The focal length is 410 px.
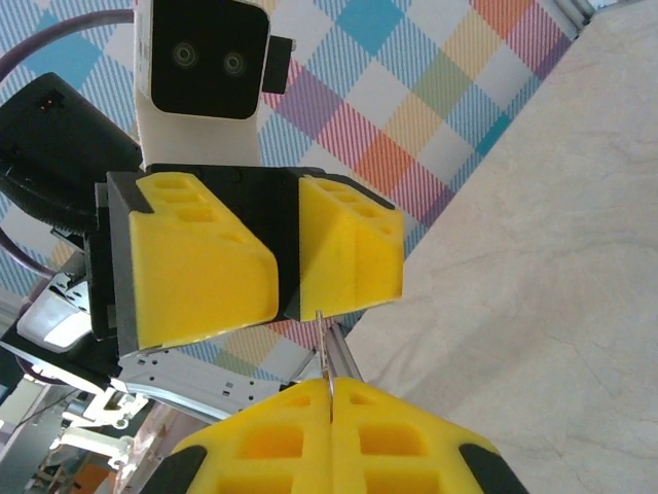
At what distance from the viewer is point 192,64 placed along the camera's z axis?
148 mm

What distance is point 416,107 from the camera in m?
0.735

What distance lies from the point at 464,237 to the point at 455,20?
1.279ft

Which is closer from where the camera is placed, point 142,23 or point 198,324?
point 198,324

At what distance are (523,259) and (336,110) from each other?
1.314 ft

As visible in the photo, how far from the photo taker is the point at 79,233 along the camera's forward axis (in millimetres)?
220

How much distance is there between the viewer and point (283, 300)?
0.598 feet

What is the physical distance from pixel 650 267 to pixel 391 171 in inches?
18.07

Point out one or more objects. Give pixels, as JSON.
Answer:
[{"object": "key", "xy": [323, 349]}]

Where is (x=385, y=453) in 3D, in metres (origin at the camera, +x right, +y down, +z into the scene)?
(0.011, 0.037, 0.073)

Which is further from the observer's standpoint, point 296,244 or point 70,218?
point 70,218

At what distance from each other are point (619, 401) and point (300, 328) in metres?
0.575

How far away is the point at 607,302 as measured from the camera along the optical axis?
384 mm

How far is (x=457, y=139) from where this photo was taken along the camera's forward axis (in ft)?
2.519

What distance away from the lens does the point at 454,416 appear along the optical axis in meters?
0.457

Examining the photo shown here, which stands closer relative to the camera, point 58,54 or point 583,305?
point 583,305

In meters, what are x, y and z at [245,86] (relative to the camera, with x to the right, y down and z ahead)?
(-0.031, -0.064, 0.160)

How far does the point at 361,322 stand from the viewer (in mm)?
746
